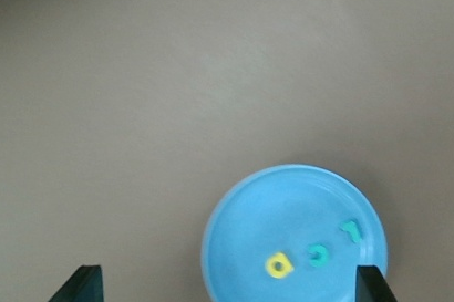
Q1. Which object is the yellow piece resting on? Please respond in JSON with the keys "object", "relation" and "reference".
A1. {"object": "yellow piece", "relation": "on", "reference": "blue plate"}

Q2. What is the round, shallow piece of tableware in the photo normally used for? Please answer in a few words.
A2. Serving or holding food

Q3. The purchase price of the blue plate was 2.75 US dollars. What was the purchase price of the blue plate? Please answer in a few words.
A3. 2.75 US dollars

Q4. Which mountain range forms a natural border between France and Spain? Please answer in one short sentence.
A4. The Pyrenees form a natural border between France and Spain.

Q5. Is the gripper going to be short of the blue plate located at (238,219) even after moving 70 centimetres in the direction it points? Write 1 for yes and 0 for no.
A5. 0

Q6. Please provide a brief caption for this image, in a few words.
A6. Small colourful pieces on a blue plate

